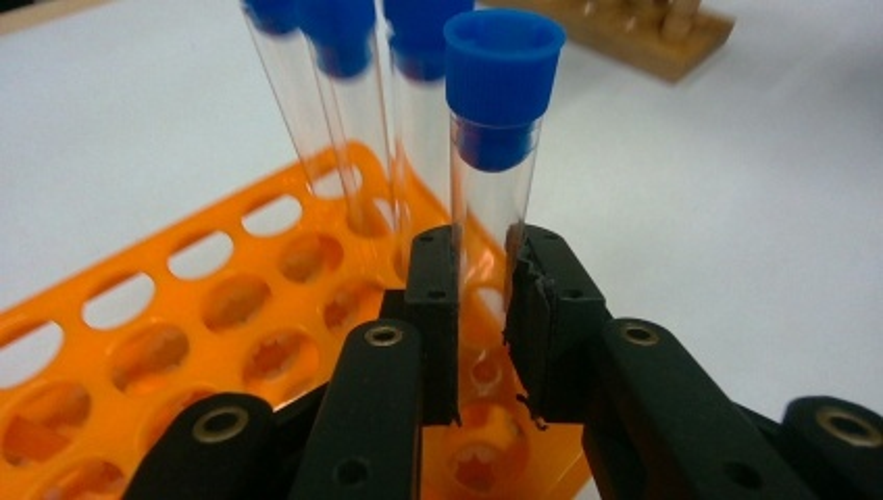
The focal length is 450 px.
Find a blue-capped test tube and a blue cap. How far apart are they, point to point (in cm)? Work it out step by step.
Blue-capped test tube: pixel (505, 42), depth: about 5.6 cm
Blue cap: pixel (336, 19), depth: about 8.4 cm
Difference across the image: about 3.3 cm
Depth difference = 8.4 - 5.6 = 2.8 cm
Total distance = sqrt(difference across the image^2 + depth difference^2) = sqrt(3.3^2 + 2.8^2) = 4.3 cm
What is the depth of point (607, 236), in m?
0.191
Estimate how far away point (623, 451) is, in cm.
6.7
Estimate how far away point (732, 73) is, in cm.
26.4
